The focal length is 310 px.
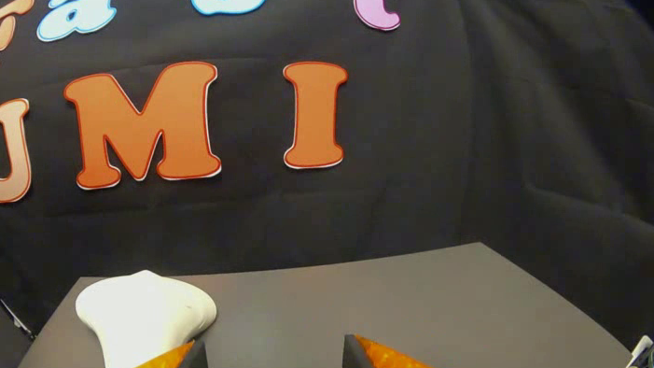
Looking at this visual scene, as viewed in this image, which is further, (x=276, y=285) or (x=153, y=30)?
(x=153, y=30)

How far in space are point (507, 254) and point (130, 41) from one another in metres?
1.443

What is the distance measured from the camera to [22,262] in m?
0.500

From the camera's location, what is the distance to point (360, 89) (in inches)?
34.10

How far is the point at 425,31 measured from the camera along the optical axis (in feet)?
2.987

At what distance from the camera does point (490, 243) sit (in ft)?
3.530

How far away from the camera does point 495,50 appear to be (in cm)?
92.4

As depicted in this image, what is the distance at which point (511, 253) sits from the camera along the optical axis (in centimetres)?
99.5

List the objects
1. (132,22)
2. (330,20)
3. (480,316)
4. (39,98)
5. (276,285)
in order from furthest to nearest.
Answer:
(330,20) → (132,22) → (39,98) → (276,285) → (480,316)

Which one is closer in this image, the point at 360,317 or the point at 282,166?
the point at 360,317

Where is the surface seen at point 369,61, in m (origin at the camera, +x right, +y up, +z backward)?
(0.142, 0.427, -0.855)

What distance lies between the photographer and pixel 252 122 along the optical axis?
0.765 metres

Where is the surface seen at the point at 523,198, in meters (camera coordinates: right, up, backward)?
(0.729, -0.030, -0.954)

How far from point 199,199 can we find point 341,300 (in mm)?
576

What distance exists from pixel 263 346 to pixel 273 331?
0.023 m

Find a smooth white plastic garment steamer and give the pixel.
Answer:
[144,318]

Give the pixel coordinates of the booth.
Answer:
(556, 135)

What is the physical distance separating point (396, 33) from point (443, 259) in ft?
2.729

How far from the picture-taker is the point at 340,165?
2.965 feet
